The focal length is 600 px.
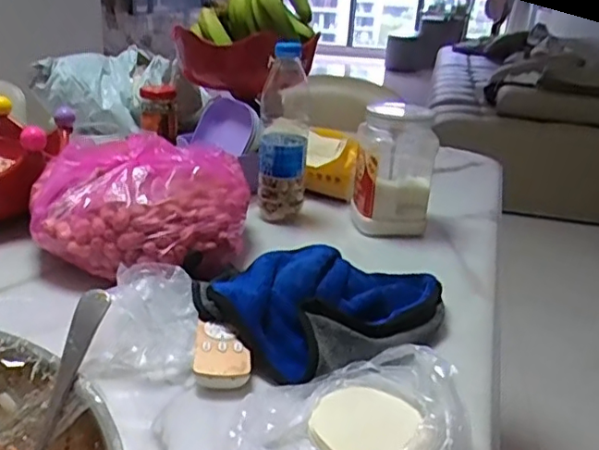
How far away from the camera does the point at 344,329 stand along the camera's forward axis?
1.703 feet

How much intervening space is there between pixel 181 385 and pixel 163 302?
0.083 meters

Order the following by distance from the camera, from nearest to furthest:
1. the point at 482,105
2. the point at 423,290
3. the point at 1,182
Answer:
1. the point at 423,290
2. the point at 1,182
3. the point at 482,105

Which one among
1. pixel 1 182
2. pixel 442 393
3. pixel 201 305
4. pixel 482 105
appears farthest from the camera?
pixel 482 105

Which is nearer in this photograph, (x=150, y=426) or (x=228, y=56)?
(x=150, y=426)

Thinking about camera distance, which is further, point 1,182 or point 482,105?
point 482,105

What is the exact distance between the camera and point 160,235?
0.579 m

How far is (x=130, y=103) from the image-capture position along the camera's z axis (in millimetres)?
1049

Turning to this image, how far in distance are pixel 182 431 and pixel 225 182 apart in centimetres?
29.6

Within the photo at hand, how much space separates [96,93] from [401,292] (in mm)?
709

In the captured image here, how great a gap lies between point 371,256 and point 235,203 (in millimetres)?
218

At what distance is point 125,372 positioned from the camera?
478 mm

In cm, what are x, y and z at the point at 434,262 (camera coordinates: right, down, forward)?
(16.6, 4.6, 74.8)

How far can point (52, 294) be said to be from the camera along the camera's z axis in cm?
58.4

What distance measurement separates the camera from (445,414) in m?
0.414

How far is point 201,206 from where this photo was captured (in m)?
0.626

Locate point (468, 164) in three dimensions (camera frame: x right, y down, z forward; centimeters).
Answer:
(30.1, -10.9, 109.2)

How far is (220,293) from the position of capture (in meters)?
0.525

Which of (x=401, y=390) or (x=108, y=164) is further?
(x=108, y=164)

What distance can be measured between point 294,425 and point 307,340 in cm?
8.7

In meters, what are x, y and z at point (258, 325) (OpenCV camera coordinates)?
(-0.035, 0.085, 0.507)

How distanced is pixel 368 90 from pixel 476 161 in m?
0.318

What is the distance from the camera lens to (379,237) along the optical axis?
772 millimetres
